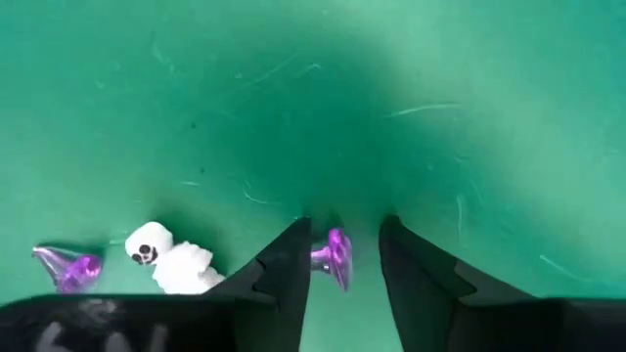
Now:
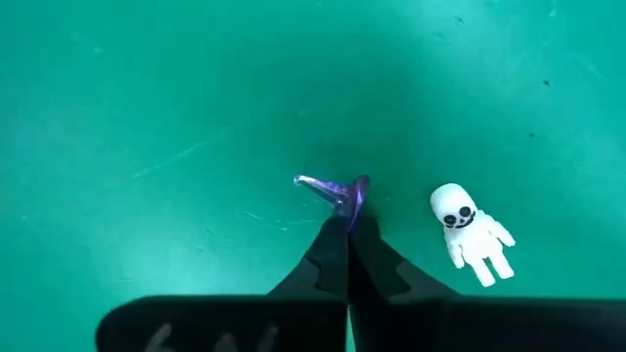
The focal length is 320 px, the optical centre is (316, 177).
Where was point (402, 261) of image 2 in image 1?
on the gripper
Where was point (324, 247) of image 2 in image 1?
on the gripper
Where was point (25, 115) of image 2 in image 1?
out of view
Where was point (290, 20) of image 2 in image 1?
out of view
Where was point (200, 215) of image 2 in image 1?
out of view
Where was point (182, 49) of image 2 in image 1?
out of view
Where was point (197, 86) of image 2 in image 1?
out of view
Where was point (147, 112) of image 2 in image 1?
out of view
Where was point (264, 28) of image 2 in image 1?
out of view
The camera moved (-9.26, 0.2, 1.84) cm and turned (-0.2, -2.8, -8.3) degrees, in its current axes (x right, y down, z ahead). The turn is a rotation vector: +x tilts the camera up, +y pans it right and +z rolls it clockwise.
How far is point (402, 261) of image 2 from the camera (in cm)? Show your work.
Match in image 1: it moves with the camera, so can't triangulate
Depth ≈ 7.3 cm
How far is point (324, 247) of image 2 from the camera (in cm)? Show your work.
Match in image 1: it moves with the camera, so can't triangulate
Depth ≈ 8.0 cm
